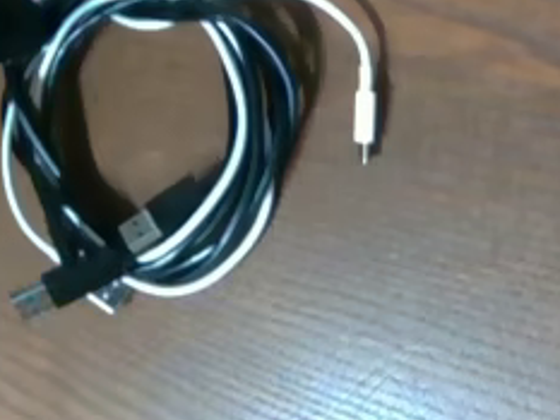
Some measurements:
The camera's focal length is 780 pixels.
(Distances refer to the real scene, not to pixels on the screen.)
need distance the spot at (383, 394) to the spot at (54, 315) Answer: 5.8 in
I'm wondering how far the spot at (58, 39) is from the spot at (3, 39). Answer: 1.1 in
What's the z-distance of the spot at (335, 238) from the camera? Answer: 10.8 in
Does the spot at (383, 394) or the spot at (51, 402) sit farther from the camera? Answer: the spot at (51, 402)
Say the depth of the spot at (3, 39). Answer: 11.3 in
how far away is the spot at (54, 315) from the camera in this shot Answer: 12.9 in
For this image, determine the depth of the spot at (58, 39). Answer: 12.2 in
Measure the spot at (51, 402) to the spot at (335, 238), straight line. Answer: 5.8 in
